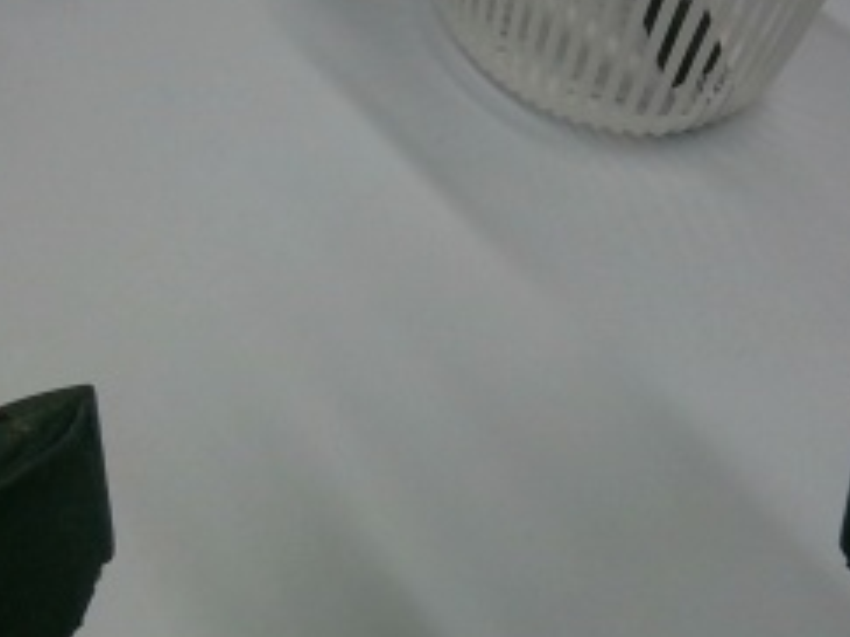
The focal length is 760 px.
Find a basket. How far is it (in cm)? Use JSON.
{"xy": [631, 29], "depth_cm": 20.4}
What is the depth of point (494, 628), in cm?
17.0
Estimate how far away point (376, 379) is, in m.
0.199
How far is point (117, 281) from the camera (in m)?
0.212
